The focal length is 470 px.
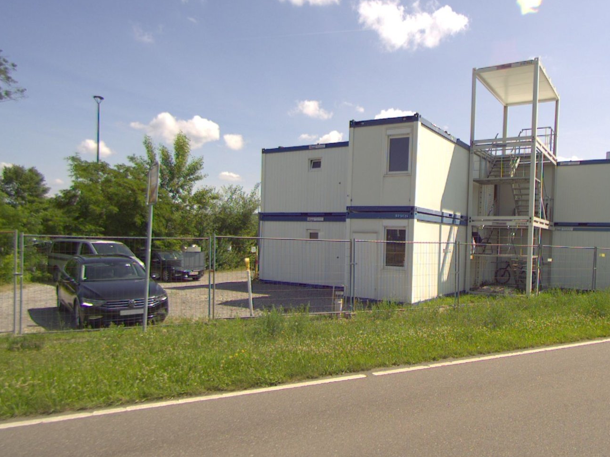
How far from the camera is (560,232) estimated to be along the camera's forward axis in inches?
775

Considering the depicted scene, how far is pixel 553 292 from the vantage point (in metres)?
11.9

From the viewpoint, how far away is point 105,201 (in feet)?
83.9

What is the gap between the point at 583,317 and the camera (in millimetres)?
8641

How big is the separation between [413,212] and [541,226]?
9.82 m

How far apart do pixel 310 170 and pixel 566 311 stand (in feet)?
39.6

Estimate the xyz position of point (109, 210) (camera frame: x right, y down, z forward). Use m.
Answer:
(-10.15, -0.88, 26.20)

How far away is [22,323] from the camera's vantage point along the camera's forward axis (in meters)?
11.0

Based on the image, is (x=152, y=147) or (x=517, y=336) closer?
(x=517, y=336)

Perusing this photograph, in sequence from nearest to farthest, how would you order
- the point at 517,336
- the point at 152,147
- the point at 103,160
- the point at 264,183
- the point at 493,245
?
the point at 517,336 < the point at 493,245 < the point at 264,183 < the point at 103,160 < the point at 152,147

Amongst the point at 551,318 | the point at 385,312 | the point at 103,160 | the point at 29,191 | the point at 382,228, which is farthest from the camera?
the point at 29,191

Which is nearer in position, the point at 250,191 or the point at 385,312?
the point at 385,312

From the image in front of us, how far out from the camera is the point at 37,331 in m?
9.38

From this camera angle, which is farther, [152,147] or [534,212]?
[152,147]

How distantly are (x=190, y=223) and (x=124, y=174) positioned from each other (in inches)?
189

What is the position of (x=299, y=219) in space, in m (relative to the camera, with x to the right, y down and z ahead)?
(-0.19, -0.33, 19.44)

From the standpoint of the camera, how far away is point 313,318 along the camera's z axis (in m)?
9.59

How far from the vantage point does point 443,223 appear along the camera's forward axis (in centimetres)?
1596

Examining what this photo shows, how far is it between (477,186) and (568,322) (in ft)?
36.5

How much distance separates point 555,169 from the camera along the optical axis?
785 inches

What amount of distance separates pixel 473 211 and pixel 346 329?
12662 mm

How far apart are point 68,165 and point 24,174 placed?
4346 cm

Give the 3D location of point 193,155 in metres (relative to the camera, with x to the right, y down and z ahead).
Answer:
(-6.96, -4.45, 31.09)
